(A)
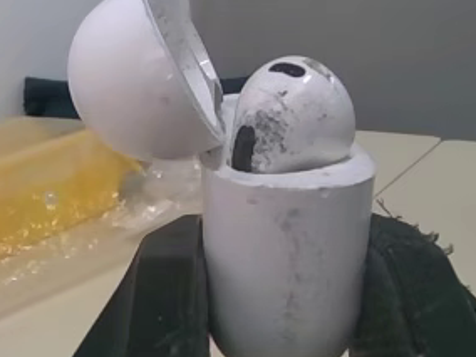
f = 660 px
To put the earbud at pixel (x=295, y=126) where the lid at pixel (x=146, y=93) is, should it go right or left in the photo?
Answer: left
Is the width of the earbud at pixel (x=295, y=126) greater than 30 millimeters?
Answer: no
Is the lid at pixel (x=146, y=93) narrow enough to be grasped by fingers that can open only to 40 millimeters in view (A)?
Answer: yes
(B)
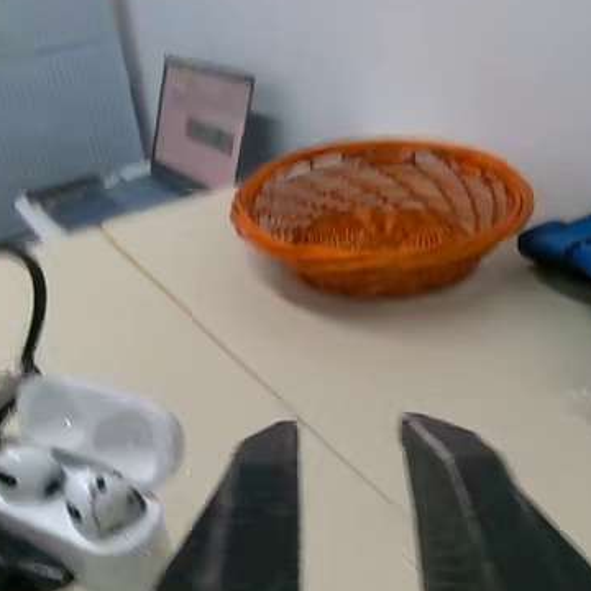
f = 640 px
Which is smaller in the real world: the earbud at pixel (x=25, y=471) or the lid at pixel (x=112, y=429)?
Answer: the earbud
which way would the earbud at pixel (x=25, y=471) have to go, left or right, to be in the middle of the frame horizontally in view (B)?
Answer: right
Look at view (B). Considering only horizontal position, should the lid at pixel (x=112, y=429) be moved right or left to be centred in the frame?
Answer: right
